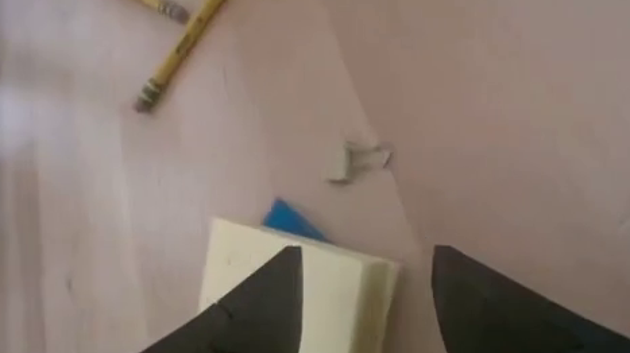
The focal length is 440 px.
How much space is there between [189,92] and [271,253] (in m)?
0.113

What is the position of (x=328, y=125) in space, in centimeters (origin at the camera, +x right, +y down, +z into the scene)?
(0.5, -1.9, 17.0)

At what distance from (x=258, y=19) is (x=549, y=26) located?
4.95 inches

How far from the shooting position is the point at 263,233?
0.154 m

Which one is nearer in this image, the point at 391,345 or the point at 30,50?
the point at 391,345

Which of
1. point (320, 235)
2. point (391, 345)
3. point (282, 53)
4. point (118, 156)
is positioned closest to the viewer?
point (391, 345)

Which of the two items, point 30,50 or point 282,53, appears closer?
point 282,53

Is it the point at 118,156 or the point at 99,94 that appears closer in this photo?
the point at 118,156

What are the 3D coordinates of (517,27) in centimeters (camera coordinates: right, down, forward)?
(6.3, -4.6, 13.6)

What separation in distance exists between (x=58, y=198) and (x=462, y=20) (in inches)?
10.17

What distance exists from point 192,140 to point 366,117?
3.76 inches

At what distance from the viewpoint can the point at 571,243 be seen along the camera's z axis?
0.115 meters

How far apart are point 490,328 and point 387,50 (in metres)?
0.112

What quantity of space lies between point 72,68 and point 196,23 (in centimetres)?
13.2

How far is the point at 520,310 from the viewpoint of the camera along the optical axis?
0.229ft

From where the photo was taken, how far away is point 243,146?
195 millimetres

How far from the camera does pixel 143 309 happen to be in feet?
0.694

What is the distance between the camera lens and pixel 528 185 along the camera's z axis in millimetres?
124

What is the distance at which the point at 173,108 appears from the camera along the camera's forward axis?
0.231 meters

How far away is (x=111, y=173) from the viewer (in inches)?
9.94

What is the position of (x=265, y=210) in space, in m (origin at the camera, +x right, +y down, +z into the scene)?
(-0.020, 0.014, 0.180)

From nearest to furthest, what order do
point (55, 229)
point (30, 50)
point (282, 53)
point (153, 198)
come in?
1. point (282, 53)
2. point (153, 198)
3. point (55, 229)
4. point (30, 50)

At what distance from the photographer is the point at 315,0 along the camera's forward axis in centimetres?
18.9
